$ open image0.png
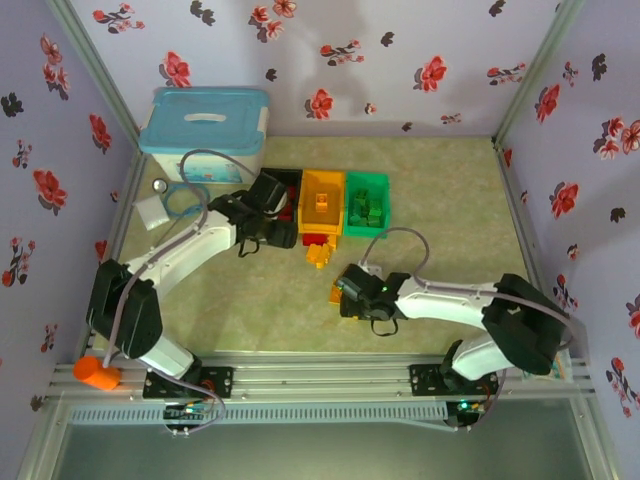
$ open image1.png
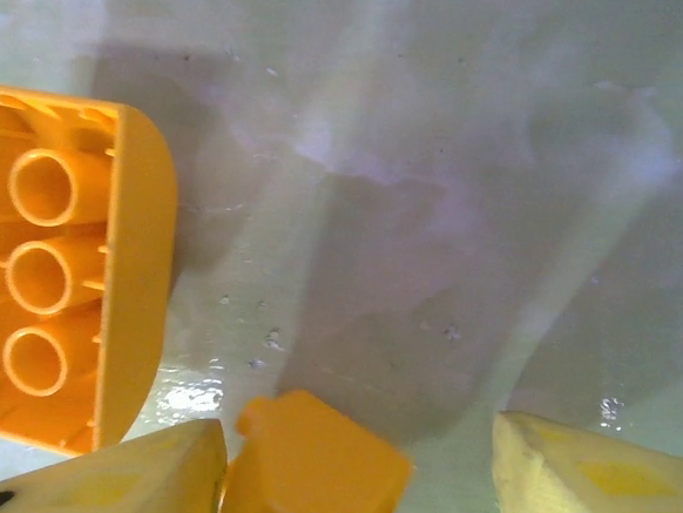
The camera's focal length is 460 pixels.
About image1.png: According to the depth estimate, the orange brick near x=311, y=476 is 7.6 centimetres from the camera.
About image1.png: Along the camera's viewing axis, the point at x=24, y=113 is 8.2 centimetres out.
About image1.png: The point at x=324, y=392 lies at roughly 9.8 centimetres from the camera.
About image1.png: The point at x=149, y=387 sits 9.9 centimetres from the camera.
